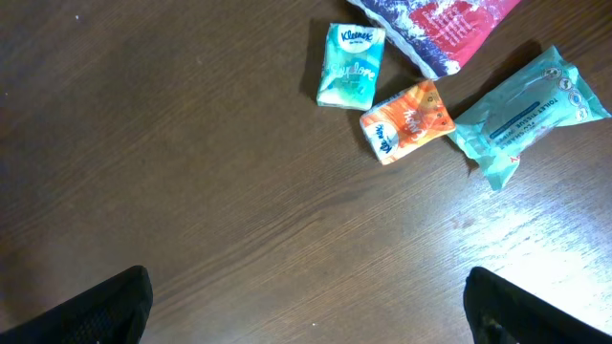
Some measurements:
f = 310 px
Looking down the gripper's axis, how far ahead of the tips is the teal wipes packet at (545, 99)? 20.0 cm
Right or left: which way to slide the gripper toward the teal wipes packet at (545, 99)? Right
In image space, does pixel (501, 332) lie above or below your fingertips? Below
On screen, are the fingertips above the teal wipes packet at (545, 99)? No
